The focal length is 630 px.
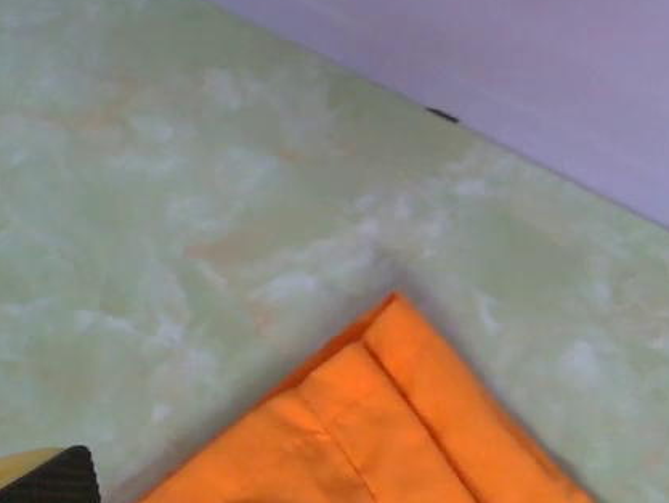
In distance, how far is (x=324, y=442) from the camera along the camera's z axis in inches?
9.41

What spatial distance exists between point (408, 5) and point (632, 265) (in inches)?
6.62

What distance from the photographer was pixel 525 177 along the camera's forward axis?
0.999 ft

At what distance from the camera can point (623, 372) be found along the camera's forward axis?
28.7 centimetres

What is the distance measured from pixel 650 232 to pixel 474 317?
0.11m

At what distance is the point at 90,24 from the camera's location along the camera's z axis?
280 mm

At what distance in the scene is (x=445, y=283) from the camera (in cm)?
28.1

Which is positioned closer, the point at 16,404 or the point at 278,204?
the point at 16,404

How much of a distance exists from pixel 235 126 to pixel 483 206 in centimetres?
12.0

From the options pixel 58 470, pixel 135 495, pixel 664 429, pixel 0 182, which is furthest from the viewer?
pixel 664 429

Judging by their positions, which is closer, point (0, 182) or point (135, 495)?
point (135, 495)

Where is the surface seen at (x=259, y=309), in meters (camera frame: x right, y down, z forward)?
(-0.030, 0.024, 0.261)

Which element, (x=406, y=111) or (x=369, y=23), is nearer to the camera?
(x=369, y=23)

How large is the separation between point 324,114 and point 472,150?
7.4 centimetres

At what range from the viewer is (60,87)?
27.0 cm

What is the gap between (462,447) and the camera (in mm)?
246

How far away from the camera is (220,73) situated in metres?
0.29

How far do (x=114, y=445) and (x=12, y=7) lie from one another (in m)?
0.19

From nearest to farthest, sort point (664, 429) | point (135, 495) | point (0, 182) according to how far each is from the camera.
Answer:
point (135, 495) < point (0, 182) < point (664, 429)

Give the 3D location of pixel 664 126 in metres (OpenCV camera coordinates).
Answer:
(0.138, -0.052, 0.252)

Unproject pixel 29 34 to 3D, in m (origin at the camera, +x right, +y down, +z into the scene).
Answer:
(-0.128, -0.091, 0.273)

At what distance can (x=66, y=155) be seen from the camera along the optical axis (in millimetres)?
263

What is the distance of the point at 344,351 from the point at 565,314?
4.41 inches
